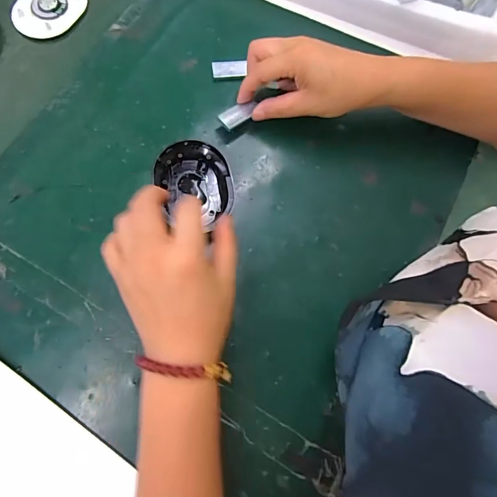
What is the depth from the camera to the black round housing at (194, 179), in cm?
36.8
